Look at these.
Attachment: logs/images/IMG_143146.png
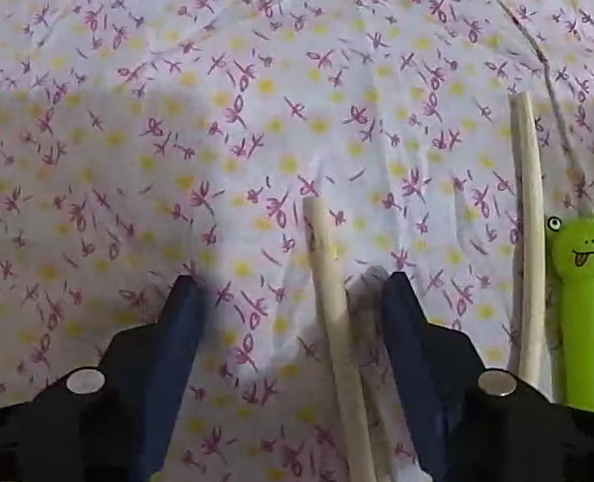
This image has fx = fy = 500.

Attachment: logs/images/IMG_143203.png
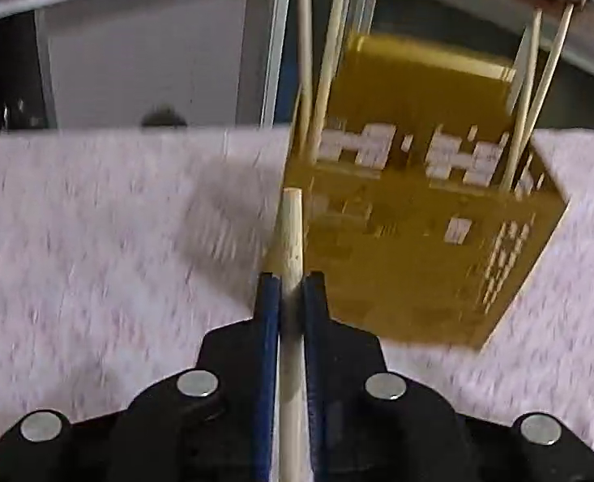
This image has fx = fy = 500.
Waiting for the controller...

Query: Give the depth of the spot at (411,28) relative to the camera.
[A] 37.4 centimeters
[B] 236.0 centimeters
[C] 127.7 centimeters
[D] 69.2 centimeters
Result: [C]
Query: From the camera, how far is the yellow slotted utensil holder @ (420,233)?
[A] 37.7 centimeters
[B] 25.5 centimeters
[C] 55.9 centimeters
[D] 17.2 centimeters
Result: [B]
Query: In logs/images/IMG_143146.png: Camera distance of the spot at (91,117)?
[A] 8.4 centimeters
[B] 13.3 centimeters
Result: [B]
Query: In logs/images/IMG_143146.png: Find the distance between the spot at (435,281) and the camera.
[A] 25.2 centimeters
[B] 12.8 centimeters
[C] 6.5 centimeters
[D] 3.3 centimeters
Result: [B]
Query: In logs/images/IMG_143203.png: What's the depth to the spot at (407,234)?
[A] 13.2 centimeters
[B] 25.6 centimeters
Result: [B]
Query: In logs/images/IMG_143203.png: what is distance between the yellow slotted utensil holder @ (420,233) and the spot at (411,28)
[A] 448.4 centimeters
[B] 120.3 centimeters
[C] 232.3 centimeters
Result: [B]
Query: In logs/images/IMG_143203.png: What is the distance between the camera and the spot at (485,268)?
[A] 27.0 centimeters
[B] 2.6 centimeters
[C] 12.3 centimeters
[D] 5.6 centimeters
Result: [A]
